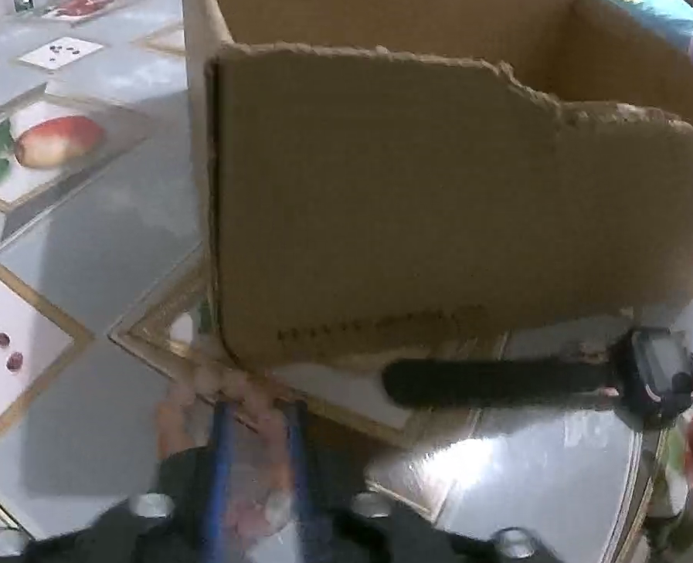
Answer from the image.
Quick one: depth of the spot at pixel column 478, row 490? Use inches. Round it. 6
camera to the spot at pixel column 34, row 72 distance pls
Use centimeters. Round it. 28
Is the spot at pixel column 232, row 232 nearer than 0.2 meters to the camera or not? yes
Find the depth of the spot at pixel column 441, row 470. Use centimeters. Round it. 15
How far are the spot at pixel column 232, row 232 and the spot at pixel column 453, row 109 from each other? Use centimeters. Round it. 6
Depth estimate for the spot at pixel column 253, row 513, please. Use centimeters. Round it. 13
